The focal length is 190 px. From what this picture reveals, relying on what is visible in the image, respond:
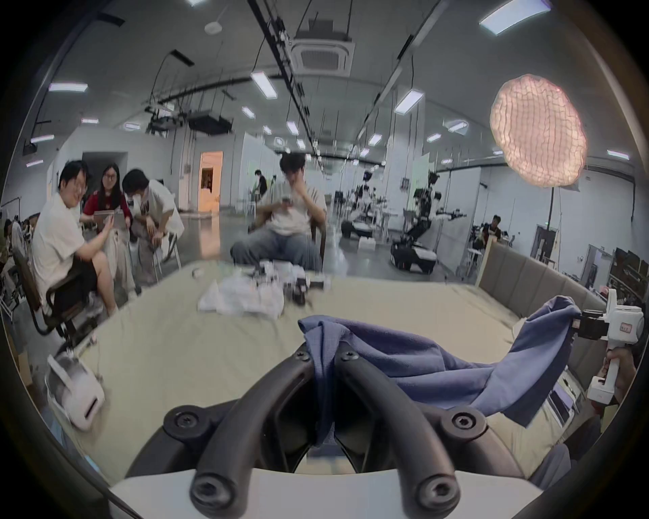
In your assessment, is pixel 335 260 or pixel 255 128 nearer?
pixel 335 260

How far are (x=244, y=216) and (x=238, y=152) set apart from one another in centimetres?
257.7

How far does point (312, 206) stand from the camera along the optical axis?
1522mm

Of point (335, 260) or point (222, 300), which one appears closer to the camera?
point (222, 300)

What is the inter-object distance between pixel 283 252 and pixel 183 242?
113.04 inches

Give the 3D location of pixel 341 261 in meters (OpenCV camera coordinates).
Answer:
(0.242, 0.026, 2.828)

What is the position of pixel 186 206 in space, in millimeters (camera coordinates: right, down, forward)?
(-5226, -2021, 5857)

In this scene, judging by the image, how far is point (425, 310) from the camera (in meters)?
0.815

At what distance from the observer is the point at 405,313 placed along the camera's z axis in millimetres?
788

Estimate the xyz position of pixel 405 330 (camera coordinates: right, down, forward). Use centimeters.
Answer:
(31.3, 27.3, 67.1)

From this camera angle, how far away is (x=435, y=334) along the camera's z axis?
25.45 inches

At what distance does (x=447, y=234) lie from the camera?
118.54 inches

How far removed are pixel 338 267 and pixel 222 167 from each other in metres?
6.176

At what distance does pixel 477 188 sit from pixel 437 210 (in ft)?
2.517

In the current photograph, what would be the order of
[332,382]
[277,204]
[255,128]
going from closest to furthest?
[332,382] → [277,204] → [255,128]

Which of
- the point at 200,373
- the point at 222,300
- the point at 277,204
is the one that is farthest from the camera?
the point at 277,204

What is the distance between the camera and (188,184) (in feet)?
18.689

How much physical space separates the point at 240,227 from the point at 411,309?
14.252 feet

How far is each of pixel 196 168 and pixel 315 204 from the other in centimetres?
694.6

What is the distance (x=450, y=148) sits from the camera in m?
5.754

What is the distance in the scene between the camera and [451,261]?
282.2 centimetres

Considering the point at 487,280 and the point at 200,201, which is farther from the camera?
the point at 200,201

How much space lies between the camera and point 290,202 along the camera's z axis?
1476mm
